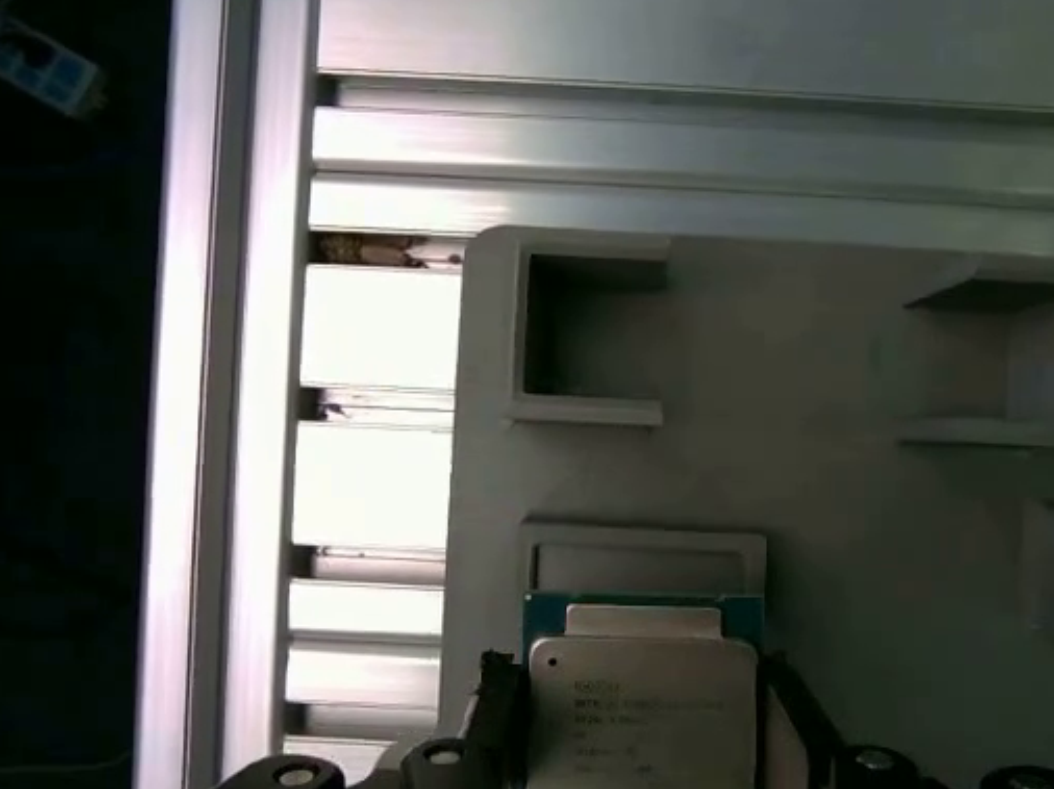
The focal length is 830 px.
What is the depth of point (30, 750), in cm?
105.3
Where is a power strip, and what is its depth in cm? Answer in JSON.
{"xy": [67, 84], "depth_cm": 105.1}
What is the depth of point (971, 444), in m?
0.19
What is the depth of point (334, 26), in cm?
20.8
